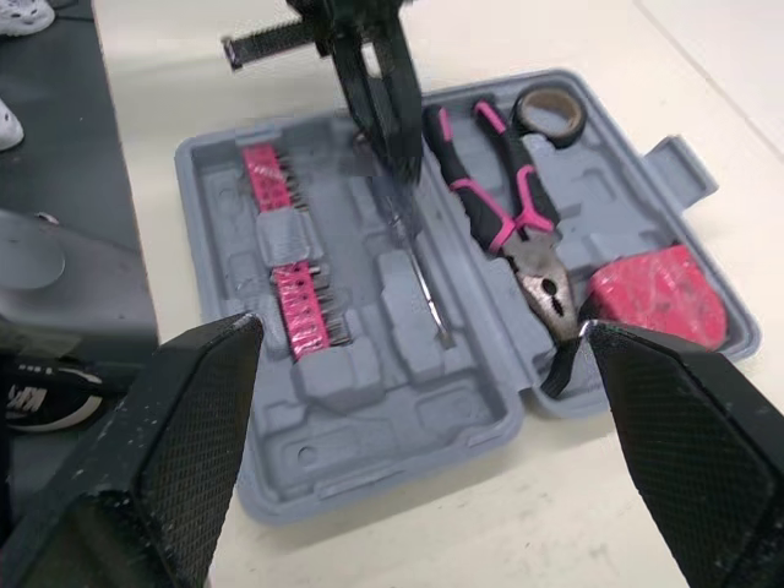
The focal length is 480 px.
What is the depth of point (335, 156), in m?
0.270
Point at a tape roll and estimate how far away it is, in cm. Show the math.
Pixel: (548, 98)
Opposite edges: (516, 100), (585, 125)
Span in pixels = sqrt((585 - 516)^2 + (125 - 100)^2) = 73 px
Actual span: about 4.4 cm
Distance from the camera = focal length * actual span / span in pixels = 480 * 4.4 / 73 = 28.9 cm
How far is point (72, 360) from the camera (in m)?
0.350
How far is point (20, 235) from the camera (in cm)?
30.6
